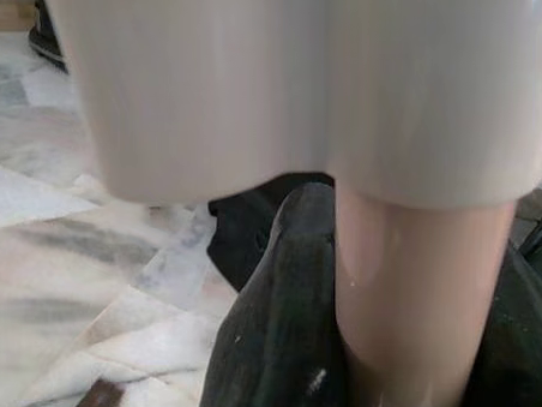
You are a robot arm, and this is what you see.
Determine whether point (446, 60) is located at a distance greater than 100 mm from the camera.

nope

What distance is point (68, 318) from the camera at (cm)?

84.9 cm

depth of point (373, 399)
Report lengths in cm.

5.9 cm

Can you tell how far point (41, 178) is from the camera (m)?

1.125 m

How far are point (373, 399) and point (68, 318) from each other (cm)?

88.3 cm

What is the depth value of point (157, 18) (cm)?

5.7 cm

